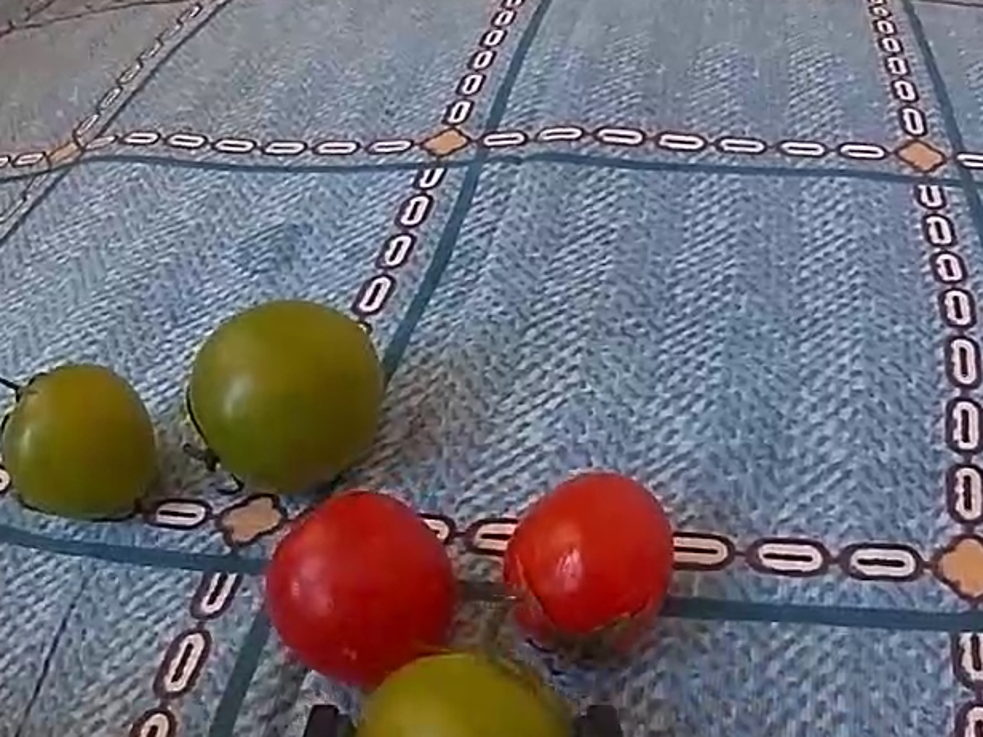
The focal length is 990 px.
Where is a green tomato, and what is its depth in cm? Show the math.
Location: (283, 379)
Endpoints: (189, 396), (381, 396)
Span in pixels = 381 - 189 = 192 px
Real span: about 3.4 cm
Distance = focal length * real span / span in pixels = 990 * 3.4 / 192 = 17.5 cm
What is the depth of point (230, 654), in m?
0.156
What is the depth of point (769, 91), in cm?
24.7
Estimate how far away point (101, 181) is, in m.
0.262
